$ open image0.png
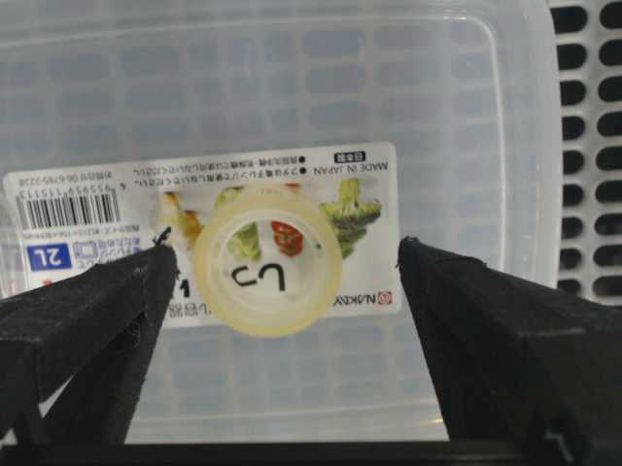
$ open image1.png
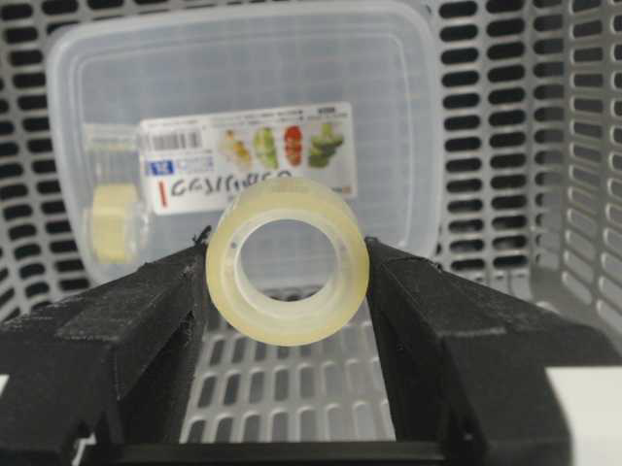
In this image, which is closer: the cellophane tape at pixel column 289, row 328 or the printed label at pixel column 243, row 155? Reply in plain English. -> The cellophane tape is closer.
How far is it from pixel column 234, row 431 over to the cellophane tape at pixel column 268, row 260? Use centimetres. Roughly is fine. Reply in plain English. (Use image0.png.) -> Straight line: 6cm.
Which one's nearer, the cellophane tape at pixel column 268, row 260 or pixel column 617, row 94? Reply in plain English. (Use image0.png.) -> The cellophane tape at pixel column 268, row 260 is nearer the lens.
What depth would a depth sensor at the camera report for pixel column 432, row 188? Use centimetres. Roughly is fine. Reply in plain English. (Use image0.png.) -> Pixel column 432, row 188 sits about 18cm away.
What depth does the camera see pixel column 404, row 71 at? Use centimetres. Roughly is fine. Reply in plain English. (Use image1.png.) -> I'd say 33cm.
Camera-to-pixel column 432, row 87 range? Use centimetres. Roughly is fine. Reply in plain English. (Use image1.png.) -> Depth: 33cm.
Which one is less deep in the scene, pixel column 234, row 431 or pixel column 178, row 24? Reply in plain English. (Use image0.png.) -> Pixel column 178, row 24, I think.
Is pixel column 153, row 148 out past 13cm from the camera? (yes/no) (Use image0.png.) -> yes
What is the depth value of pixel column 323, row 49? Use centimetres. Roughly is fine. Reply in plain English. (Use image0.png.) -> Approximately 17cm.
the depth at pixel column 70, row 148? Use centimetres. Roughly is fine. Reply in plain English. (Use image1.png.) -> Depth: 33cm.
